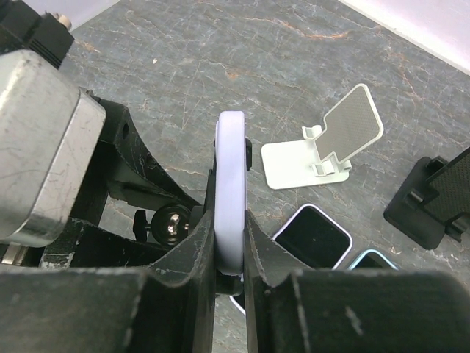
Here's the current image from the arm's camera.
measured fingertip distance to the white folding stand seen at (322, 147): 9.2 inches
